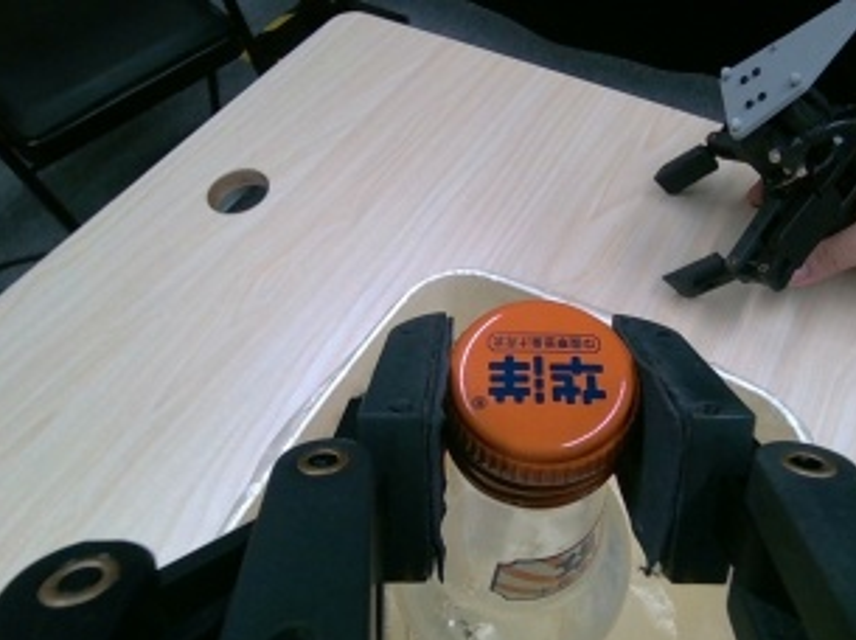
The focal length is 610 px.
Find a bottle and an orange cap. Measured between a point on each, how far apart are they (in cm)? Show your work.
Bottle: at (534, 470), depth ≈ 8.2 cm
Orange cap: at (543, 374), depth ≈ 8.9 cm
Difference across the image ≈ 1.2 cm
Depth difference = 8.9 - 8.2 = 0.7 cm
Distance = √(difference across the image² + depth difference²) = √(1.2² + 0.7²) = 1.4 cm
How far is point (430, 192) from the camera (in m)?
0.466
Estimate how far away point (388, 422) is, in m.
0.075
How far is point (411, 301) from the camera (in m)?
0.240
